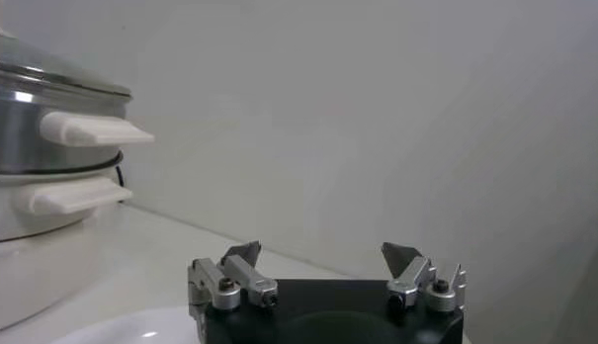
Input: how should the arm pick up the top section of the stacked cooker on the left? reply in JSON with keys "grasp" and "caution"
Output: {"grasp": "hold it by the white side handles and lift straight up, keeping it level", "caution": "it may be hot, so avoid the metal side and watch that the lid doesn't slide off"}
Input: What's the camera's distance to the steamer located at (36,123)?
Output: 24.5 centimetres
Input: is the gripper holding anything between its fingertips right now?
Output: No, there's nothing between the fingertips.
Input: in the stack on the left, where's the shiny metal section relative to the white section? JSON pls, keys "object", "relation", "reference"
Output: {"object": "shiny metal section", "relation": "on top of", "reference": "white section"}
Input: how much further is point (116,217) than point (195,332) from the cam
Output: 24.0 centimetres
